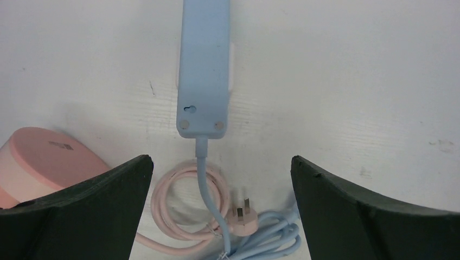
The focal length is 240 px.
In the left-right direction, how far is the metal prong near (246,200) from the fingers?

Estimate: 1.1 inches to the right.

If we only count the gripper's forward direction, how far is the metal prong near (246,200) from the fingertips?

1.6 inches forward.

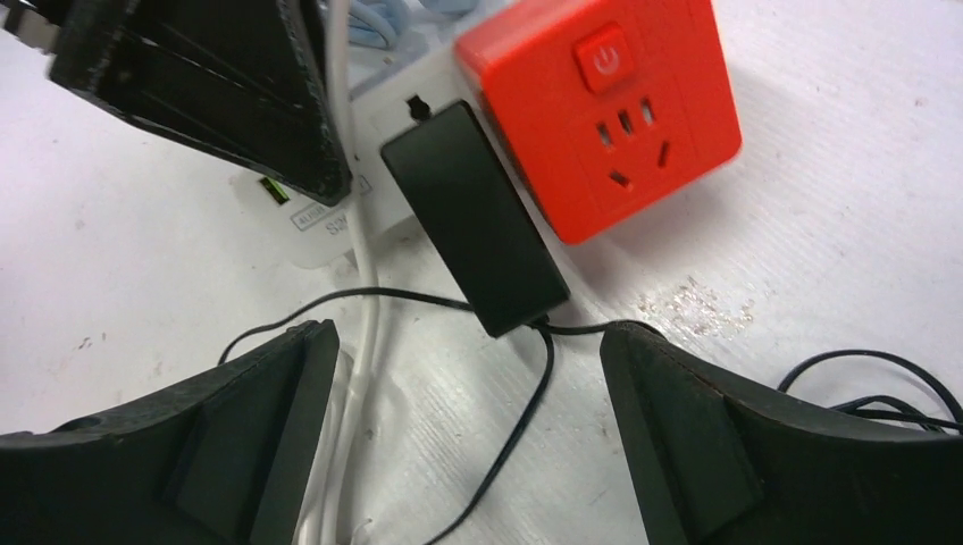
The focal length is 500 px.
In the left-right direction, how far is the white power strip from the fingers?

Estimate: 2.6 inches to the left.

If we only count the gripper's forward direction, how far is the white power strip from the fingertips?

2.4 inches forward.

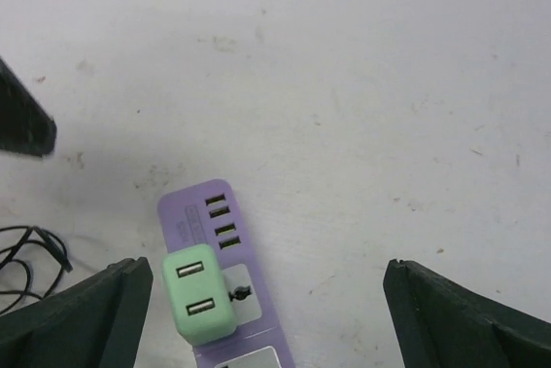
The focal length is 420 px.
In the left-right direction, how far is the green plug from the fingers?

Estimate: 1.1 inches to the left.

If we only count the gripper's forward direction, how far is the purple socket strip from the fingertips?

3.6 inches forward.

